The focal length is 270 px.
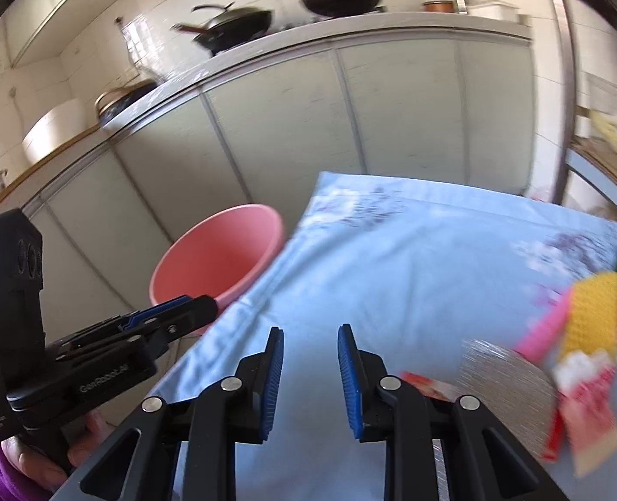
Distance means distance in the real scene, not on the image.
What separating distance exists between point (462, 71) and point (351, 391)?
943 mm

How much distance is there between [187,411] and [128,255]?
2.724 feet

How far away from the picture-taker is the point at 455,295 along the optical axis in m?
0.216

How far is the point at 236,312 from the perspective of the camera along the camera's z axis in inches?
10.55

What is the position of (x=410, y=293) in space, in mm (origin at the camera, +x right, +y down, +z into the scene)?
(95, 40, 235)

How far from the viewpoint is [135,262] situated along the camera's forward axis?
725 mm

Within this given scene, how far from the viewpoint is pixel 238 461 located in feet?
0.513

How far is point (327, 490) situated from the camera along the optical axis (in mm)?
128

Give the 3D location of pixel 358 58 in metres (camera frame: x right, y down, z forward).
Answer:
(0.141, -0.549, 0.602)

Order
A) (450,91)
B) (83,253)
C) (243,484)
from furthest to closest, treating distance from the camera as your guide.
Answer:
(450,91) → (83,253) → (243,484)

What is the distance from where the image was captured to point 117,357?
0.085m

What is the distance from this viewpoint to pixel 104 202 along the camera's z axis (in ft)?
2.072

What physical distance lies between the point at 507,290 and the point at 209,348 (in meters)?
0.297

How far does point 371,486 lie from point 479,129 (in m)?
1.020

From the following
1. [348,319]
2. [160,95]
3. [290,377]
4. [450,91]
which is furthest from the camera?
[450,91]

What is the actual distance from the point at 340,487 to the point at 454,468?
0.133 metres

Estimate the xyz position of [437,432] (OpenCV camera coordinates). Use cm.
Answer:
(3.9, 5.4, 5.9)

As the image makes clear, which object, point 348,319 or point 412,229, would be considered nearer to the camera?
point 348,319

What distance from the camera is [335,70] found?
0.629 meters

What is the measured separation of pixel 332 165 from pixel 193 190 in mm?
475

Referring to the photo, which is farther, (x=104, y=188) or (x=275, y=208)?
(x=275, y=208)

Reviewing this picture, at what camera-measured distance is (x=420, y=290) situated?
0.766 ft

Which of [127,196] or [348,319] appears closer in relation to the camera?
[348,319]
